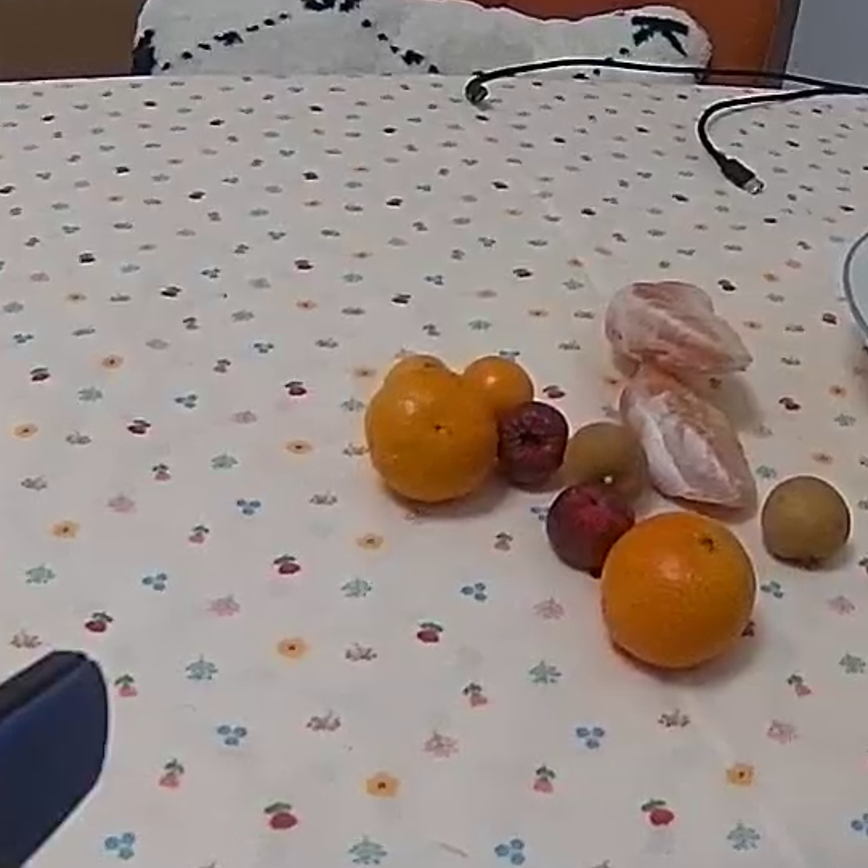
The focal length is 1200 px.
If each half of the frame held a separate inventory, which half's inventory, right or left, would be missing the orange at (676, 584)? Left
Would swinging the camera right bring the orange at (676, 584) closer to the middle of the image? Yes
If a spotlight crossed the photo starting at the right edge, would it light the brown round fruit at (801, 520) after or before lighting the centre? Before
